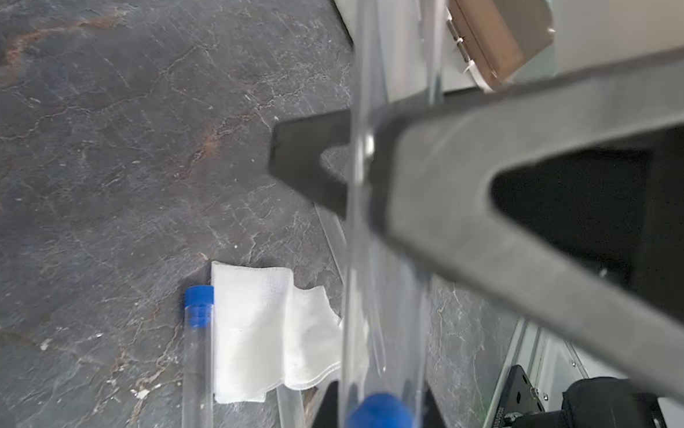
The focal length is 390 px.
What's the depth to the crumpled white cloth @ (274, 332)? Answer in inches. 10.0 inches
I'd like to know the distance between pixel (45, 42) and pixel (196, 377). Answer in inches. 7.9 inches
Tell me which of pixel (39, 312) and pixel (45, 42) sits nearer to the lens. pixel (39, 312)
